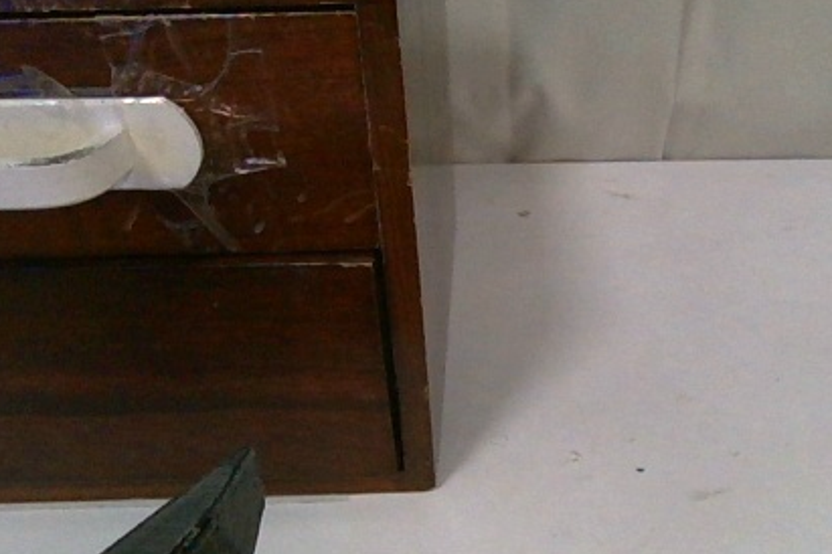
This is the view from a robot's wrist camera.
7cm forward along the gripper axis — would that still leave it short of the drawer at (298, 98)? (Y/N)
Y
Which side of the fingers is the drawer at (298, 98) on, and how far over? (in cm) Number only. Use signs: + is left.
7.4
